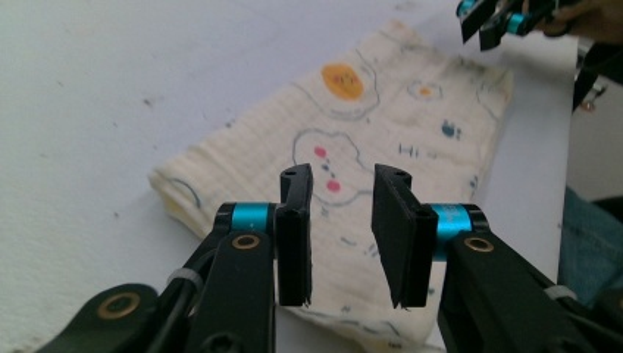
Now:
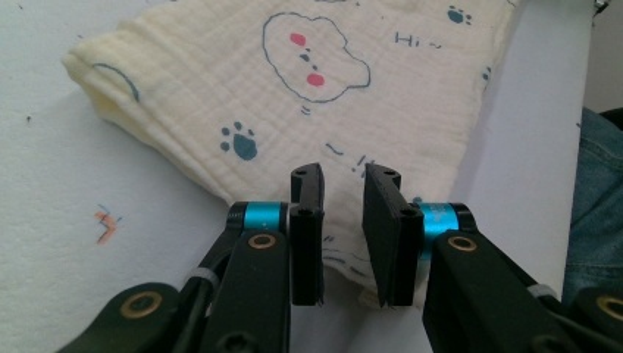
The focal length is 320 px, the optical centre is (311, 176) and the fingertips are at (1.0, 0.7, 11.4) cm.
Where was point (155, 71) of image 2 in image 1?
[212, 184]
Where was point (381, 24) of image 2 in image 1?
[387, 137]
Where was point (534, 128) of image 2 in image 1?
[518, 229]
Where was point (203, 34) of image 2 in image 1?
[248, 153]
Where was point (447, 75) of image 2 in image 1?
[441, 182]
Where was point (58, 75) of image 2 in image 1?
[139, 180]
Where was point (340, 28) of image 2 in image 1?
[354, 142]
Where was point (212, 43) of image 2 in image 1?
[254, 160]
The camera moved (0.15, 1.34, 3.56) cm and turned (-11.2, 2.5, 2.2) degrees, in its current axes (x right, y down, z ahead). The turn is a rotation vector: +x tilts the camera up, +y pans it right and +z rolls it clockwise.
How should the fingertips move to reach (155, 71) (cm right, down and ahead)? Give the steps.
In image 1: (212, 184)
Lens distortion: small
Without the rotation = (212, 184) rotated by (11.2, -2.5, -2.2) degrees = (194, 125)
Parallax in y = 125 − 71 = 54 px
Pixels from centre = 125 − 176 = -51 px
Depth = (focal length × move down − pixels from centre × move ahead) ÷ parallax = (320 × 1.34 − (-51) × 3.56) ÷ 54 = (428.8 − (-181.56)) ÷ 54 = 610.36 ÷ 54 = 11.3 cm
Right of the camera = (x − centre x) × depth ÷ focal length = (155 − 311) × 11.3 ÷ 320 = -5.5 cm
Down from the camera = (y − centre y) × depth ÷ focal length = (71 − 176) × 11.3 ÷ 320 = -3.7 cm
Offset = (right, down, depth) − fingertips = (-5.5, -3.7, 11.3) − (1.0, 0.7, 11.4) = (-6.5, -4.4, -0.1) cm
If I closed now, would that point be between the fingertips? no
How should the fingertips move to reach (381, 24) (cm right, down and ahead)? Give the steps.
In image 1: (387, 137)
Lens distortion: small
Without the rotation = (387, 137) rotated by (11.2, -2.5, -2.2) degrees = (373, 69)
Parallax in y = 69 − 24 = 45 px
Pixels from centre = 69 − 176 = -107 px
Depth = (focal length × move down − pixels from centre × move ahead) ÷ parallax = (320 × 1.34 − (-107) × 3.56) ÷ 45 = (428.8 − (-380.92)) ÷ 45 = 809.72 ÷ 45 = 18.0 cm
Right of the camera = (x − centre x) × depth ÷ focal length = (381 − 311) × 18.0 ÷ 320 = 3.9 cm
Down from the camera = (y − centre y) × depth ÷ focal length = (24 − 176) × 18.0 ÷ 320 = -8.6 cm
Offset = (right, down, depth) − fingertips = (3.9, -8.6, 18.0) − (1.0, 0.7, 11.4) = (2.9, -9.3, 6.6) cm
If I closed now, would that point be between the fingertips? no
